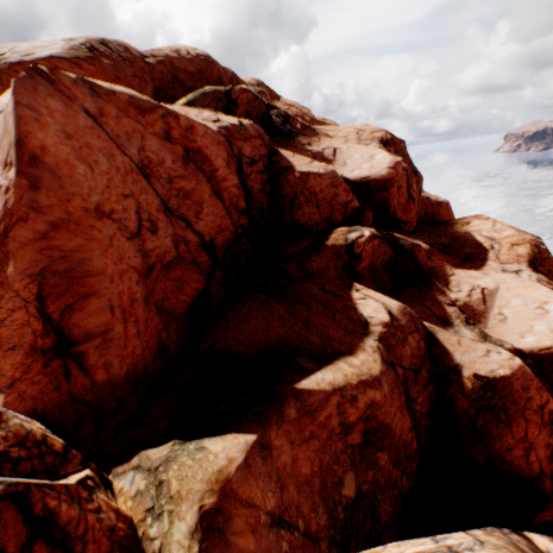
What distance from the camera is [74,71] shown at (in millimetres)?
25450

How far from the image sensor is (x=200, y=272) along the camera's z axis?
18.8m

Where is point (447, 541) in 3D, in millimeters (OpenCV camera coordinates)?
(3087, 4771, 6283)

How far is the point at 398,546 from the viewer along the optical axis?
270 inches

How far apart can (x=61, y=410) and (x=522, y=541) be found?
12.7 metres

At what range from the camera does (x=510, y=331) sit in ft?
65.7

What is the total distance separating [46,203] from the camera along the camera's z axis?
41.5ft

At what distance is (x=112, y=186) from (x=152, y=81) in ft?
61.2

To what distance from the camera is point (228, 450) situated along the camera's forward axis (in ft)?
28.9

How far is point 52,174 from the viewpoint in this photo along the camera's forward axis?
509 inches

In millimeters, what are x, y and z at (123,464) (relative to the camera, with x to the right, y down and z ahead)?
(-3998, 4975, 10004)

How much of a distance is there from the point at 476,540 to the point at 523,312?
59.2 ft

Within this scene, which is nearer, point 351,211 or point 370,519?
point 370,519

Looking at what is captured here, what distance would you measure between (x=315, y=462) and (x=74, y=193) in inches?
459

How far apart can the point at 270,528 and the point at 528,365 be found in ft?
56.3

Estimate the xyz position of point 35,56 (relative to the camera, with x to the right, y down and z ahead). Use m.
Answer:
(-14.30, -13.04, 25.07)

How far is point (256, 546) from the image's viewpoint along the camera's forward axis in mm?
7602

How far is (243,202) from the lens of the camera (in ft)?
76.4

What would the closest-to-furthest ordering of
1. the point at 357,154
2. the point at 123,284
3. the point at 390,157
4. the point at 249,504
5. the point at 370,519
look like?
the point at 249,504 → the point at 370,519 → the point at 123,284 → the point at 390,157 → the point at 357,154

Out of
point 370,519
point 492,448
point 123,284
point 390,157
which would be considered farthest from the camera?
point 390,157

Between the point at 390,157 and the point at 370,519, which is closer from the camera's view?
the point at 370,519

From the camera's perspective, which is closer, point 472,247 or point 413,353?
point 413,353

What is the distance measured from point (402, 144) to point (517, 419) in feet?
84.4
